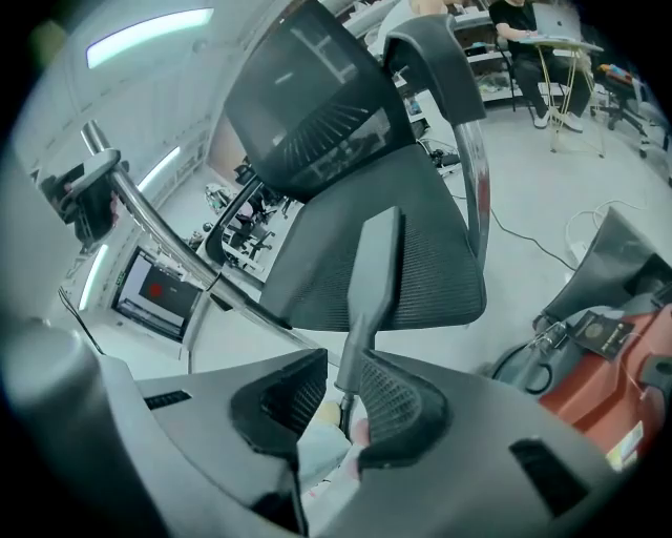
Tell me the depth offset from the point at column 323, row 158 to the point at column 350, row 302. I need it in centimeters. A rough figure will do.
-22
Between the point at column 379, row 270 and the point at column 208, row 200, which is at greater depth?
point at column 208, row 200
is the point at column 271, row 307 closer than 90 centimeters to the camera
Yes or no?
Yes
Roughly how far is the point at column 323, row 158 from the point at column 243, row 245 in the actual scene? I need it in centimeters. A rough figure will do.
233
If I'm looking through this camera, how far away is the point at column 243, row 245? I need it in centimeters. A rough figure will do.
223
